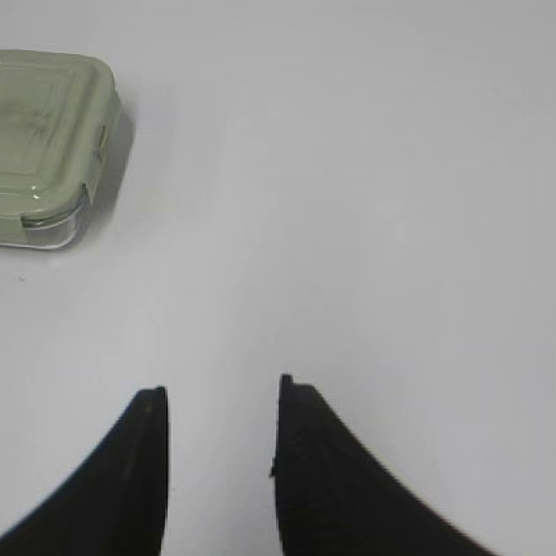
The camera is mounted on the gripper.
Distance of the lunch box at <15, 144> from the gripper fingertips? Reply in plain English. About 31.0 cm straight-line.
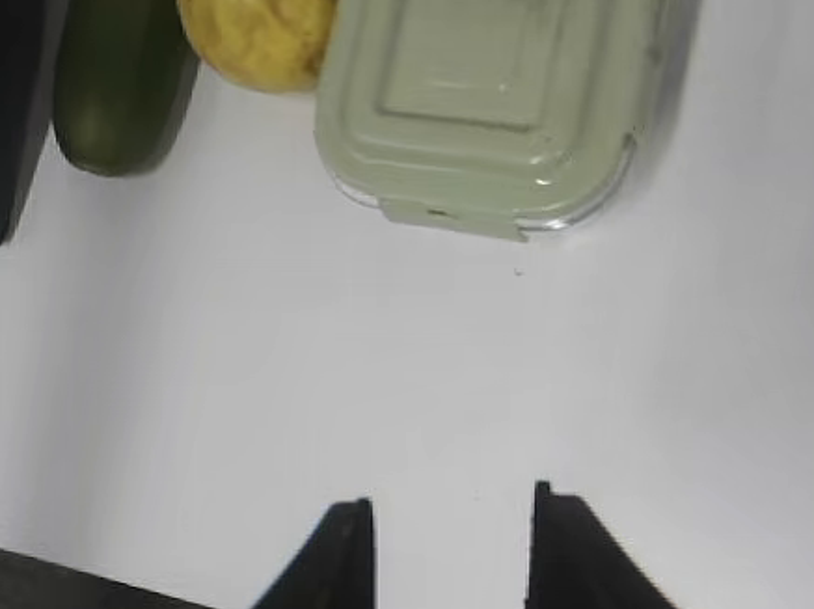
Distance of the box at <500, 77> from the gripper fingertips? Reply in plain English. About 18.5 cm straight-line.
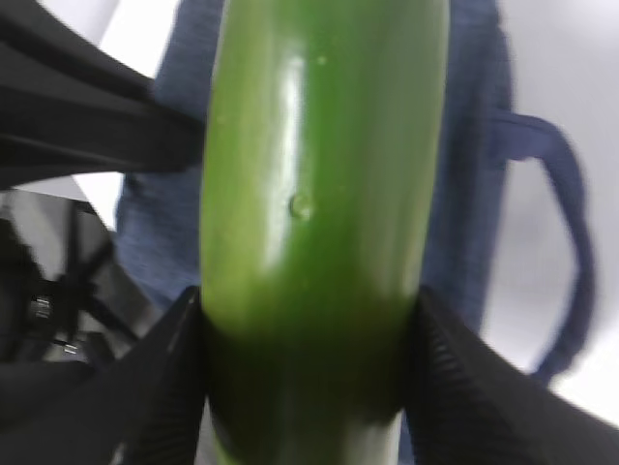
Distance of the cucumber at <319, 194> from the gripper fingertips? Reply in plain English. About 4.7 cm straight-line.
